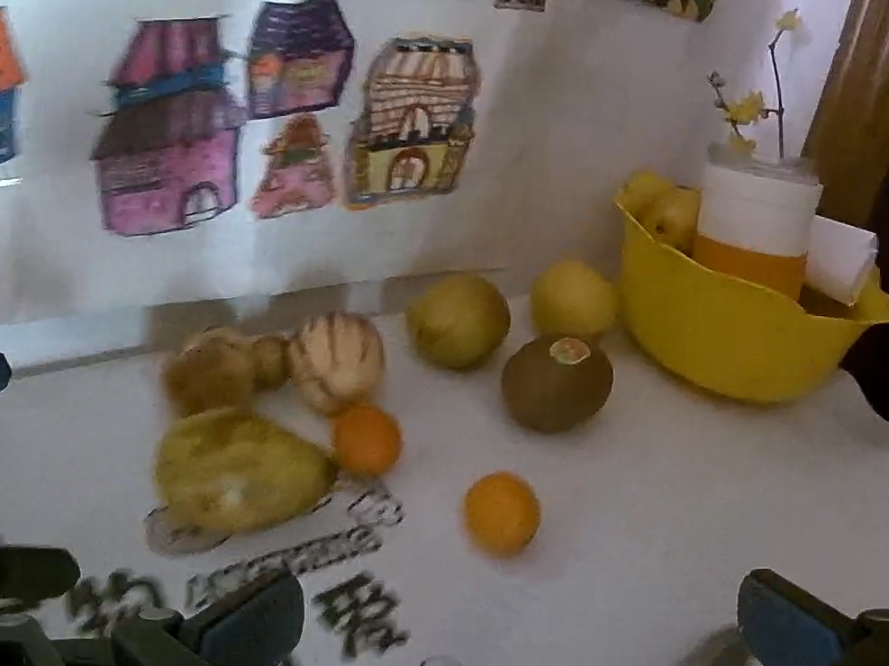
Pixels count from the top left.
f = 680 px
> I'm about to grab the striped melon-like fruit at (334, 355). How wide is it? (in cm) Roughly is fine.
5 cm.
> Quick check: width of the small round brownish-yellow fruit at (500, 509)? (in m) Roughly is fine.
0.03 m.
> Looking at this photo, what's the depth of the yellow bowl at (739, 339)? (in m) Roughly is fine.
0.39 m.
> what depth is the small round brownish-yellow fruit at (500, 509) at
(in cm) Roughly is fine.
28 cm.
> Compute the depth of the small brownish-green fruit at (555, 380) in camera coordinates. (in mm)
352 mm.
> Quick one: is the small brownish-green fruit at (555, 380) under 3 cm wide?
No.
